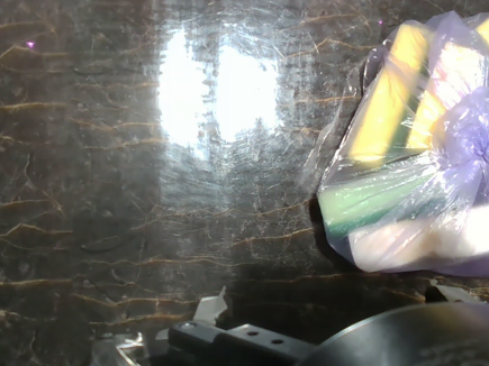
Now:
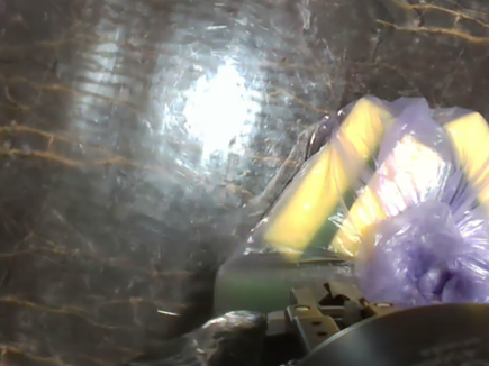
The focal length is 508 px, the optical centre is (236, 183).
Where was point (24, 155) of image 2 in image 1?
[134, 145]
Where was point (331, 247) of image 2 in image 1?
[408, 145]
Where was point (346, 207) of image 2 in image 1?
[413, 111]
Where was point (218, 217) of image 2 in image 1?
[300, 157]
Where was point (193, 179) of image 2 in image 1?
[272, 131]
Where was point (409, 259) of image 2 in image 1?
[474, 138]
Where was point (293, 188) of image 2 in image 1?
[364, 109]
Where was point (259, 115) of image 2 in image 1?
[313, 65]
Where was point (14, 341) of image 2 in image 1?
[163, 293]
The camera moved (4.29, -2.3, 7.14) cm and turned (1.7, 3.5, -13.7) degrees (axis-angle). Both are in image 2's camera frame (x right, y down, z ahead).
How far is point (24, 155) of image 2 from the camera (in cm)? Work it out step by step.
Same point in image 1: (134, 145)
Lens distortion: small
With the camera's turn undone = (134, 145) rotated by (-1.7, -3.5, 13.7) degrees = (112, 133)
Parallax in x = 112 - 24 = 88 px
Pixels from centre = 112 - 236 = -124 px
Depth = (focal length * move right - pixels from centre * move ahead) / parallax = (508 * 4.29 - (-124) * 7.14) / 88 = (2179.32 - (-885.36)) / 88 = 3064.68 / 88 = 34.8 cm
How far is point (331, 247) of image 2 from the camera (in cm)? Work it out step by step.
Same point in image 1: (408, 145)
Lens distortion: small
With the camera's turn undone = (408, 145) rotated by (-1.7, -3.5, 13.7) degrees = (376, 198)
Parallax in y = 198 - 247 = -49 px
Pixels from centre = 198 - 183 = 15 px
Depth = (focal length * move down - pixels from centre * move ahead) / parallax = (508 * (-2.3) - 15 * 7.14) / (-49) = (-1168.4 - 107.1) / (-49) = -1275.5 / (-49) = 26.0 cm
